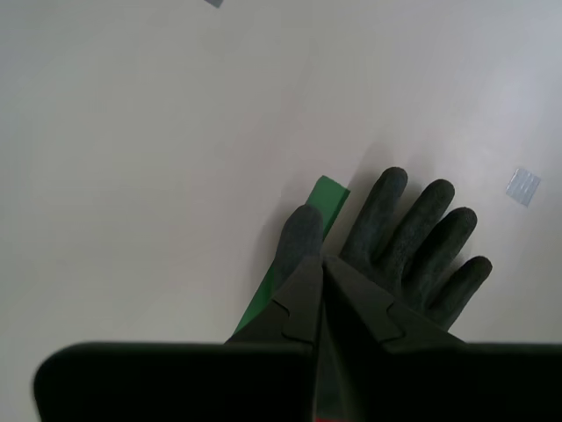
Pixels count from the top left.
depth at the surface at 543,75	259 mm
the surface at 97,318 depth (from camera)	238 mm
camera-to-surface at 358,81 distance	248 mm
